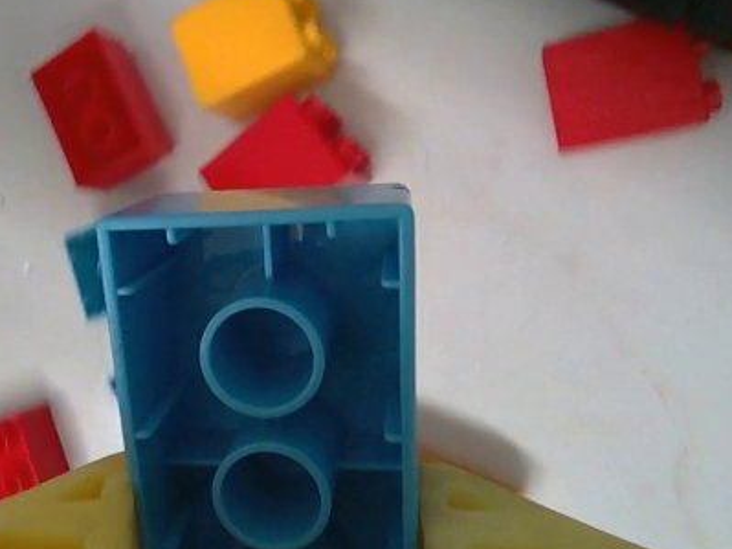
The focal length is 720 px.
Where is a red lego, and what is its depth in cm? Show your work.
Position in the image: (98, 101)
Opposite edges: (70, 48), (131, 177)
Span in pixels = sqrt((131 - 70)^2 + (177 - 48)^2) = 143 px
Real span ≈ 5.0 cm
Distance = focal length * real span / span in pixels = 720 * 5.0 / 143 = 25.2 cm
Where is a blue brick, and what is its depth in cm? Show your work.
Position in the image: (244, 368)
Opposite edges: (126, 443), (414, 432)
Span in pixels = sqrt((414 - 126)^2 + (443 - 432)^2) = 288 px
Real span ≈ 3.1 cm
Distance = focal length * real span / span in pixels = 720 * 3.1 / 288 = 7.8 cm
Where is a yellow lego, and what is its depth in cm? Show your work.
Position in the image: (252, 46)
Opposite edges: (189, 76), (318, 11)
Span in pixels = sqrt((318 - 189)^2 + (76 - 11)^2) = 144 px
Real span ≈ 4.7 cm
Distance = focal length * real span / span in pixels = 720 * 4.7 / 144 = 23.5 cm
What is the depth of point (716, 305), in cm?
20.5
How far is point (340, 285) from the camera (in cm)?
8.7
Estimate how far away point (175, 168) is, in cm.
26.4
